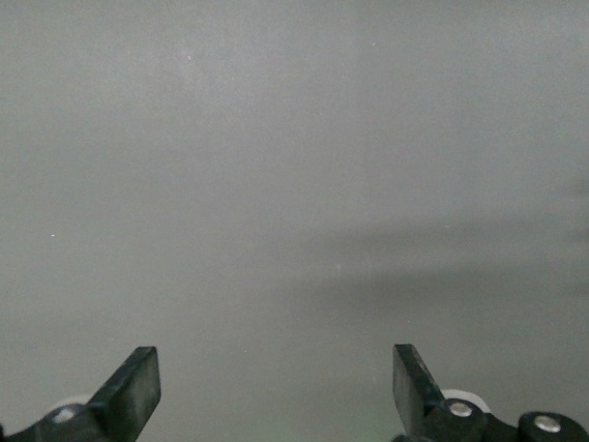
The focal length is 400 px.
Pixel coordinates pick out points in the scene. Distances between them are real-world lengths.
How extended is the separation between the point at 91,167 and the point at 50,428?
0.487 meters

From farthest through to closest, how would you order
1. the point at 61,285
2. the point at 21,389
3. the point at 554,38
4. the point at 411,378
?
the point at 21,389, the point at 61,285, the point at 554,38, the point at 411,378

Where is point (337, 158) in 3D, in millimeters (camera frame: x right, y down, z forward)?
(57, -81, 521)

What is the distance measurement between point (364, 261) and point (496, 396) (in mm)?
297

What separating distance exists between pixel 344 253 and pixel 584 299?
352mm

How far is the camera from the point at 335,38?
49.0cm

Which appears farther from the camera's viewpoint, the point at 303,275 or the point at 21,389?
the point at 21,389

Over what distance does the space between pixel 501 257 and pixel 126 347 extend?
1.793ft

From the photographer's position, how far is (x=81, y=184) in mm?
532

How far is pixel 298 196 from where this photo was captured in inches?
20.94

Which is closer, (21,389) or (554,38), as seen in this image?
(554,38)

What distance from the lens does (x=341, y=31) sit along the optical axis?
48.8cm

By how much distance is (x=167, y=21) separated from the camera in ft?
1.600

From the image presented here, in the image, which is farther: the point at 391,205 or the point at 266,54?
the point at 391,205

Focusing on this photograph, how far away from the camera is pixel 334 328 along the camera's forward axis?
57.2 centimetres

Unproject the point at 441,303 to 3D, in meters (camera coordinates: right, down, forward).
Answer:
(0.208, 0.117, 0.563)

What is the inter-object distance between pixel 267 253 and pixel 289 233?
0.133 feet

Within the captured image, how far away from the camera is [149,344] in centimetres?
58.1

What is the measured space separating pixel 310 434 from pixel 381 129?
1.516 feet

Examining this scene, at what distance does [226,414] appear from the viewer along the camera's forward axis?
1.983ft

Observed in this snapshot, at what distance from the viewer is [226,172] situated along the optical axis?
52.6 cm

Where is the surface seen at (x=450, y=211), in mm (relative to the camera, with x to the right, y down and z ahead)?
(210, -13, 534)

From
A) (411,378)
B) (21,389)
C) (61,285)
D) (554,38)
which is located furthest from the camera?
(21,389)
